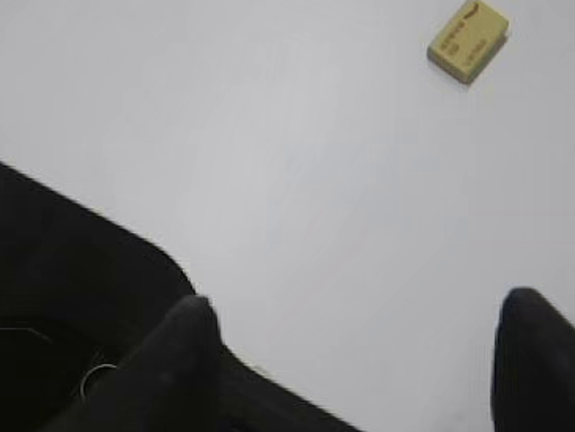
Tell me how far the end effector's fingertips are from the eraser. Report lengths in mm.
about 231 mm

